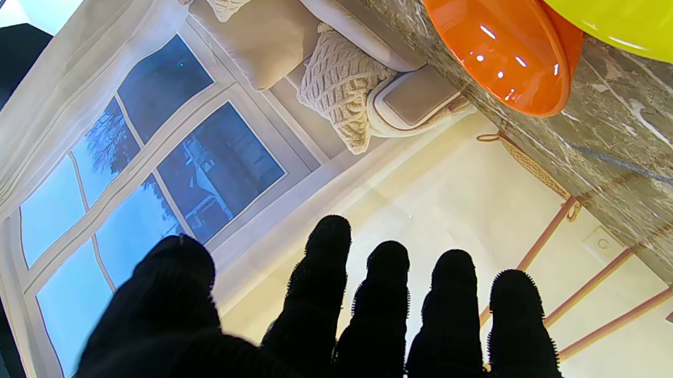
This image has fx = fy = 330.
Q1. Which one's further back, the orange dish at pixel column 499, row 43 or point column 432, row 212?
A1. Point column 432, row 212

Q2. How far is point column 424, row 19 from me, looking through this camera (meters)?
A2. Approx. 0.433 m

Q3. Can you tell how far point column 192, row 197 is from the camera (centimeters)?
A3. Approx. 62.2 cm

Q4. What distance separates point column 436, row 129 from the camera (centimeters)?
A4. Approx. 53.5 cm

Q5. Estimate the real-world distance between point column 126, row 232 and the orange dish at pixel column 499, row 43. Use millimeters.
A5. Approx. 709 mm

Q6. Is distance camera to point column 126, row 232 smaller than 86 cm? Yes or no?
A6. Yes

